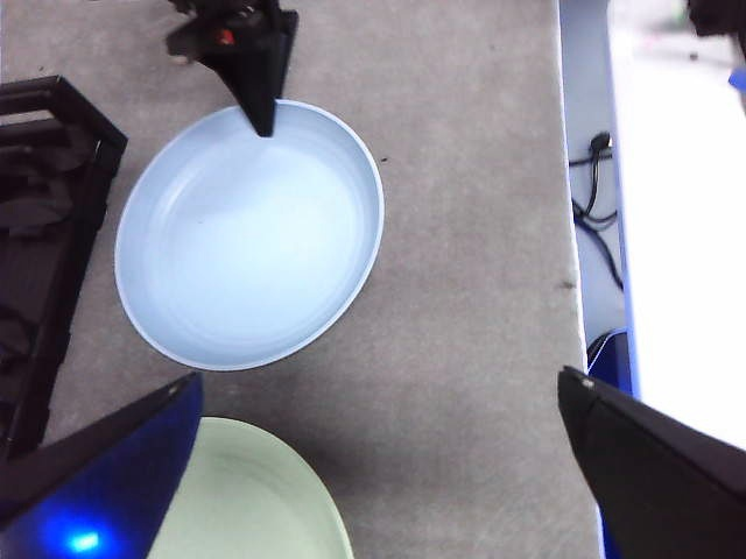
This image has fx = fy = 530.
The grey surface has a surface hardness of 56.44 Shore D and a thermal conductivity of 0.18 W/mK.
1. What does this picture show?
A light blue plate and a partly hidden pale green plate sit on a grey surface beside a black rack, with black gripper parts in view and a white surface to the right.
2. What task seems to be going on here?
A robot seems to be picking up or moving plates, perhaps to put them in the black rack.
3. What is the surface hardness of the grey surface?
56.44 Shore D
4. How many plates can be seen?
There are two plates.
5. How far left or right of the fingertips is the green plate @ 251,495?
Left: 78 millimeters
